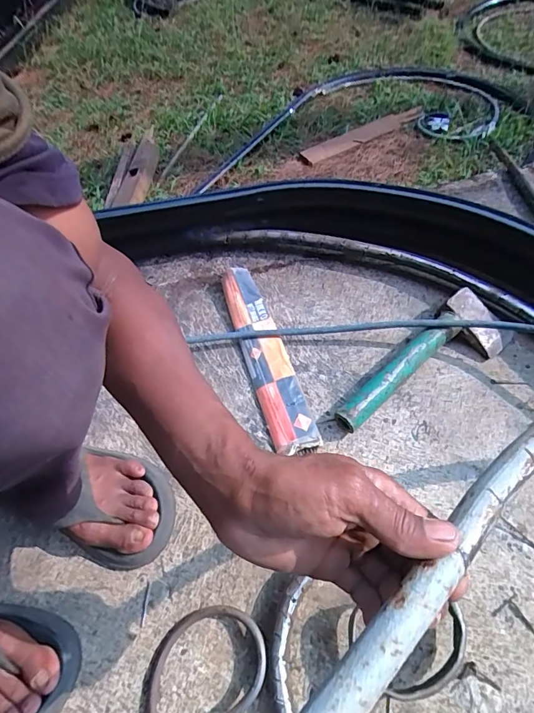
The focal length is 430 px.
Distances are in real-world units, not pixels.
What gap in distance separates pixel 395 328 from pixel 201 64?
7.619ft

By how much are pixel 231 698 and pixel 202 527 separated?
0.16 meters

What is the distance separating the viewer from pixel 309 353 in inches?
23.53

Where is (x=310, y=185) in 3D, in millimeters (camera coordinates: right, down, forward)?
(67, -261, 656)

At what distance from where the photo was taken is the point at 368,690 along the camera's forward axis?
6.99 inches

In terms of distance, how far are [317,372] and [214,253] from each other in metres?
0.28

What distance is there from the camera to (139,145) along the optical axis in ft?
5.99

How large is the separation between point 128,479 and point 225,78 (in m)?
2.30

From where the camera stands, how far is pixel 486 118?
5.881 feet

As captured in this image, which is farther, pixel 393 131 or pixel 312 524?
pixel 393 131

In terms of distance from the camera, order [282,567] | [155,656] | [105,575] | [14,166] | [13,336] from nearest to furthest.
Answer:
[13,336], [14,166], [282,567], [155,656], [105,575]

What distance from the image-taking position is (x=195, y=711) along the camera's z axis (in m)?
0.40

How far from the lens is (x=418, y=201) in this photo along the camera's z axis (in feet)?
2.03

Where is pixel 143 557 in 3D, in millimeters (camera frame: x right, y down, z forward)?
(-131, 214, 454)

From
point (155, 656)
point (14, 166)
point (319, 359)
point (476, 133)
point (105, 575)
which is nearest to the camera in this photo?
point (14, 166)

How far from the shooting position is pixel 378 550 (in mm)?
254

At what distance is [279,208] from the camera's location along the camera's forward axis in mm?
669

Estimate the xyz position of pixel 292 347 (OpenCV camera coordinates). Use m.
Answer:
(0.036, -0.013, 0.606)

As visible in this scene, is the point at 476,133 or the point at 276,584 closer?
the point at 276,584

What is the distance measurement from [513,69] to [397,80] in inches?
29.55

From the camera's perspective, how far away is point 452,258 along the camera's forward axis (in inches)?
25.00

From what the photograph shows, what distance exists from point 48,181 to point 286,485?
0.641ft

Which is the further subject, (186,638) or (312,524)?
(186,638)
